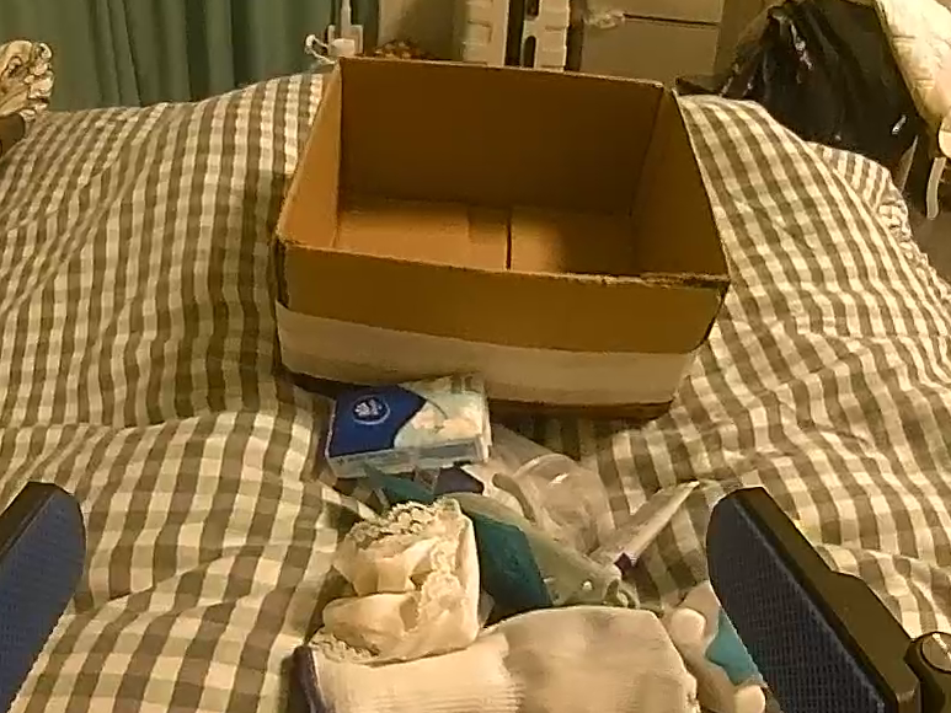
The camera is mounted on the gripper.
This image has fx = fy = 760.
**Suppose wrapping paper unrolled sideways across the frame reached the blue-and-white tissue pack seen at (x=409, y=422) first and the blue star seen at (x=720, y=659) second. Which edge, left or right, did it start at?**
left

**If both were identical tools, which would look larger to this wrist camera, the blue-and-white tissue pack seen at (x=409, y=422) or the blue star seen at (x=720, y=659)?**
the blue star

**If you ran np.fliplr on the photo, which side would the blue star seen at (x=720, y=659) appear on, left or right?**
left

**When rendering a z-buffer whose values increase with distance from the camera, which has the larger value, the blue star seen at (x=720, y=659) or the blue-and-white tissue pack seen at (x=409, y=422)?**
the blue-and-white tissue pack

